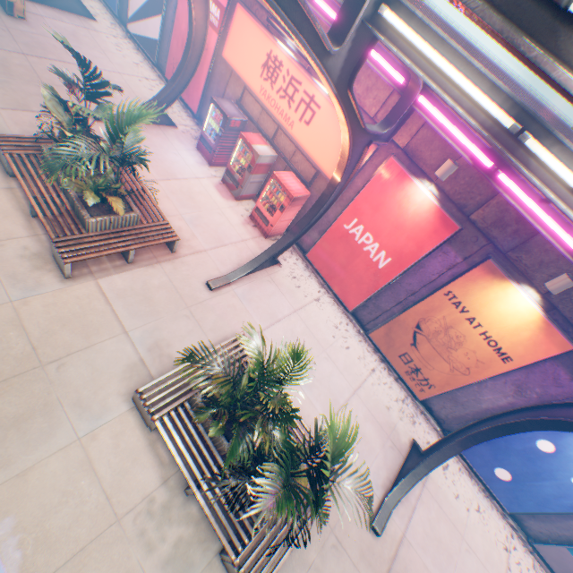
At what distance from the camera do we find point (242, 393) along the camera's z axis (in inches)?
215

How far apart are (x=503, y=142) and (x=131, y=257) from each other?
7432 millimetres

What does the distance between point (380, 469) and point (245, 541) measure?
4185 mm

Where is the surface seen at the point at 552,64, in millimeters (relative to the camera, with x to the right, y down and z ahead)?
(847, -704, 911)

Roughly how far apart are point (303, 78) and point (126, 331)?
8.44 metres

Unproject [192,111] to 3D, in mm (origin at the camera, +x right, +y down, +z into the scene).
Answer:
(-3990, -7465, 12219)

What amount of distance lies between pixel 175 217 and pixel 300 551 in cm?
888

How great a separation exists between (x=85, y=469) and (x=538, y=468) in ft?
34.9

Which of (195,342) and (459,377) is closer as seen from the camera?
(195,342)

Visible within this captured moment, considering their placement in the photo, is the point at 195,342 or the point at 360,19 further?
the point at 195,342

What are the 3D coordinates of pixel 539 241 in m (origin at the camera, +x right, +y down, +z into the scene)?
(5.56, -0.99, 6.30)

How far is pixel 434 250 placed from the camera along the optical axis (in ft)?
25.2

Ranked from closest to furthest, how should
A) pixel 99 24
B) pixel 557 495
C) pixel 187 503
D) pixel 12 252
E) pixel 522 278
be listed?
pixel 187 503 → pixel 12 252 → pixel 522 278 → pixel 557 495 → pixel 99 24

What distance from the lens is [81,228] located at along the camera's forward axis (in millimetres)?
6484

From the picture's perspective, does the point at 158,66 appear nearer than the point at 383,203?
No

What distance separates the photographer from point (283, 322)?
8680 millimetres

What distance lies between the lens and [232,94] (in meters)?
10.7

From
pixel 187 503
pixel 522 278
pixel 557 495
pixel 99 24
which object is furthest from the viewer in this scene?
pixel 99 24

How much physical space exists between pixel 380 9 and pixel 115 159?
5274 mm

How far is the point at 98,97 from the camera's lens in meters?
6.32

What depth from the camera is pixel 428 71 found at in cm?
347

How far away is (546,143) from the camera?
119 inches

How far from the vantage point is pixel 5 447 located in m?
4.53
